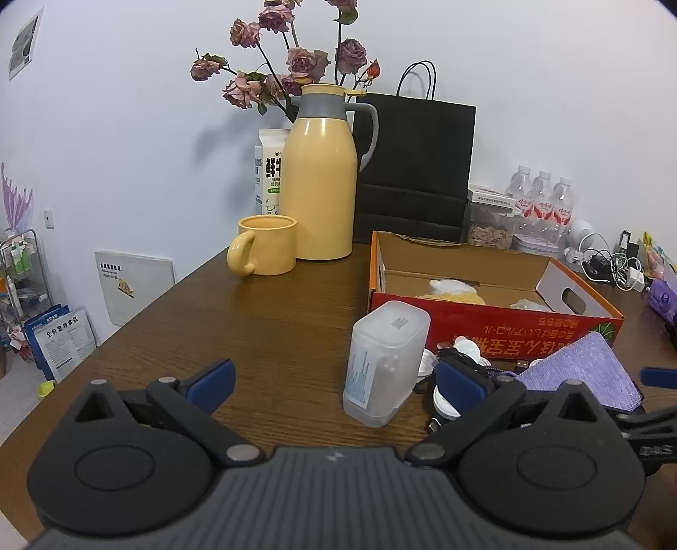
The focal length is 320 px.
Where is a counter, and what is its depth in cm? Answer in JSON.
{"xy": [271, 322], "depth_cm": 36.9}
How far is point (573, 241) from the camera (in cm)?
64.2
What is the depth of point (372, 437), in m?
0.22
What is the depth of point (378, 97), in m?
0.57
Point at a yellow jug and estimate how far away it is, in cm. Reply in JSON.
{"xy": [320, 186], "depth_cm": 50.8}
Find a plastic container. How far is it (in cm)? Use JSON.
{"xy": [385, 364], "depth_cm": 20.7}
